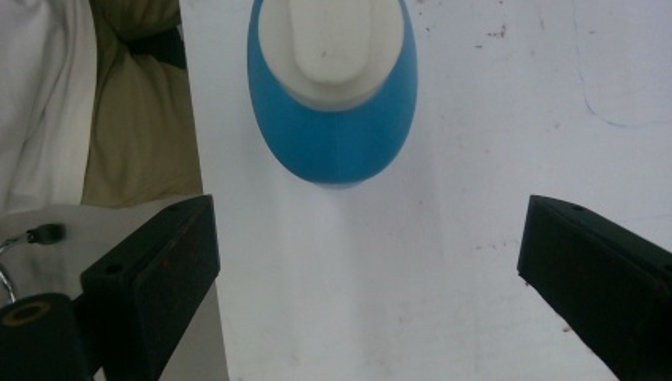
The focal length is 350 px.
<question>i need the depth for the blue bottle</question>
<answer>3.1 inches</answer>
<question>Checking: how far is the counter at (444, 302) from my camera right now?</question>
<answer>10.5 inches</answer>
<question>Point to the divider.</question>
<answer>not in view</answer>
